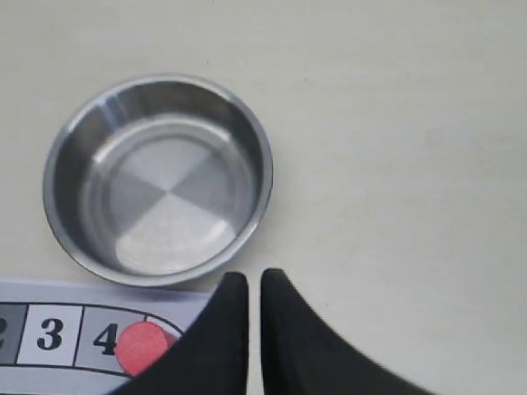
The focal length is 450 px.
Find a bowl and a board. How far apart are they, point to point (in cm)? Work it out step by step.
Bowl: at (159, 174), depth ≈ 39.4 cm
Board: at (38, 349), depth ≈ 34.8 cm
Offset across the image ≈ 16.2 cm
Depth offset = 39.4 − 34.8 = 4.6 cm
Distance = √(offset across the image² + depth offset²) = √(16.2² + 4.6²) = 16.8 cm
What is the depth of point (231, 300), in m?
0.096
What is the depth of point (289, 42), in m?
0.438
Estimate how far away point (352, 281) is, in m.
0.353
